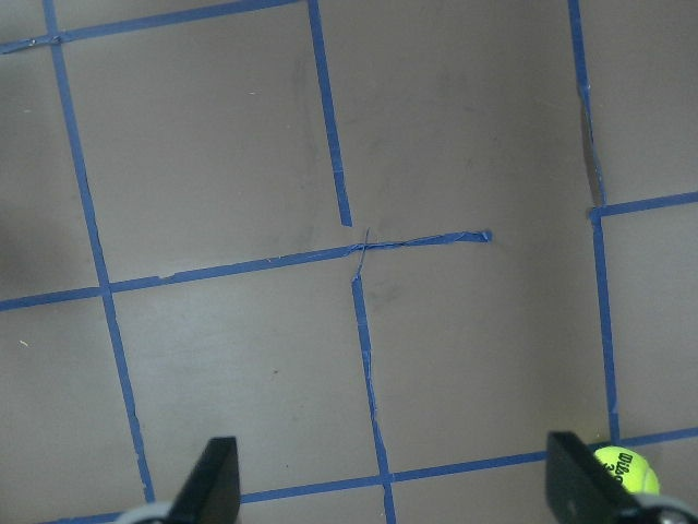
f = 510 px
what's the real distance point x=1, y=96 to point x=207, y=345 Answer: ~305 millimetres
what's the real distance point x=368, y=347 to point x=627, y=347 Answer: ~262 millimetres
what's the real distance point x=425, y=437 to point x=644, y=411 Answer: ~226 millimetres
